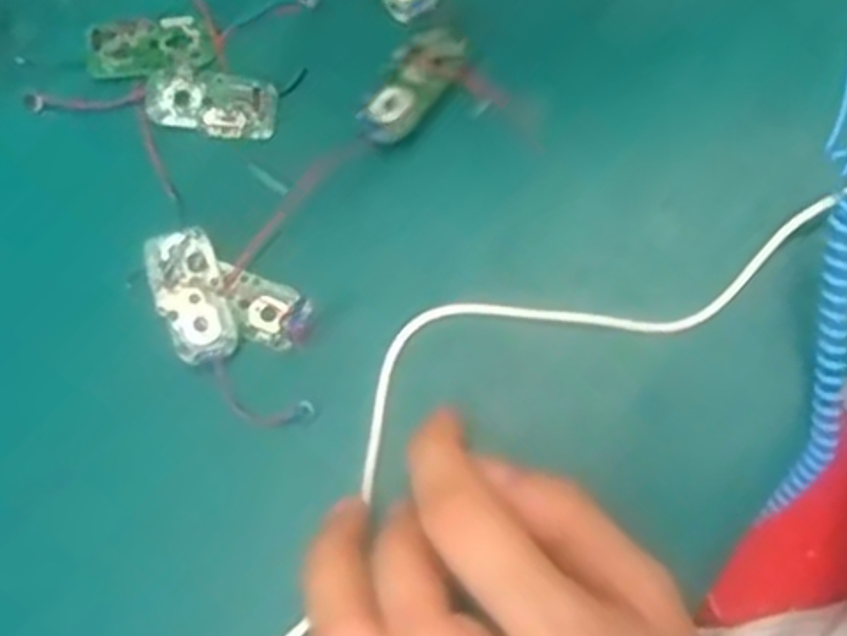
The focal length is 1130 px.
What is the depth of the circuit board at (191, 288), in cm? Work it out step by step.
Edge pixels: (177, 230), (208, 366)
Actual size ≈ 4.0 cm
Apparent size = √((208 − 177)² + (366 − 230)²) = 139 px
Distance from the camera = focal length × actual size / apparent size = 1130 × 4.0 / 139 = 32.5 cm
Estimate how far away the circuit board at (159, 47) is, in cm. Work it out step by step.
Edge pixels: (86, 54), (214, 42)
Actual size ≈ 3.9 cm
Apparent size = √((214 − 86)² + (54 − 42)²) = 129 px
Distance from the camera = focal length × actual size / apparent size = 1130 × 3.9 / 129 = 34.2 cm
